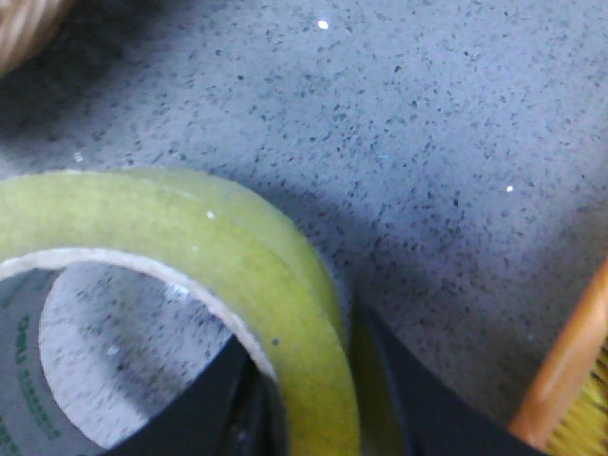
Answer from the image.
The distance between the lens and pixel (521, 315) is 195 millimeters.
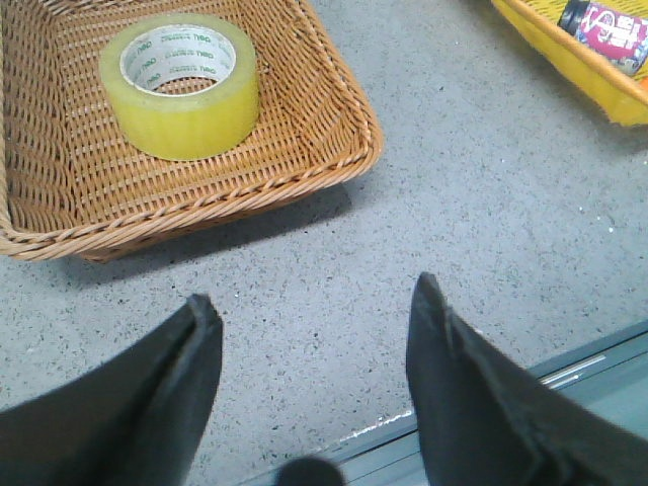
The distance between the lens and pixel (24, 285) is 328 millimeters.
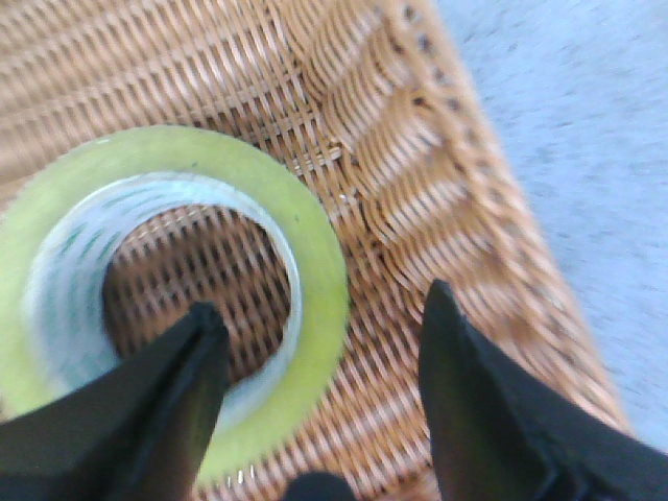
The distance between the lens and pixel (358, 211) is 214 millimeters.
